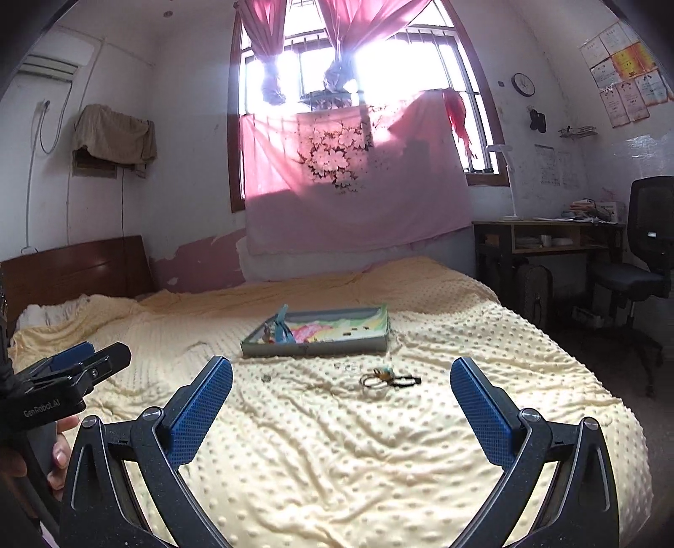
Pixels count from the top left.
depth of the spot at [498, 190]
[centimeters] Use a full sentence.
The spot at [498, 190] appears at a camera distance of 129.1 centimeters.
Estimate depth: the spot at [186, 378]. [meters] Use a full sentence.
The spot at [186, 378] has a depth from the camera of 0.470 meters.
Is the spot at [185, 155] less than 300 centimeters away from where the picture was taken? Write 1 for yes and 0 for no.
1
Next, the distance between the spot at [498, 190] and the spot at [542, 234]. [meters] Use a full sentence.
The spot at [498, 190] and the spot at [542, 234] sit about 0.431 meters from each other.
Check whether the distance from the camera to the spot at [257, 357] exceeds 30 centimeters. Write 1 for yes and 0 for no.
1
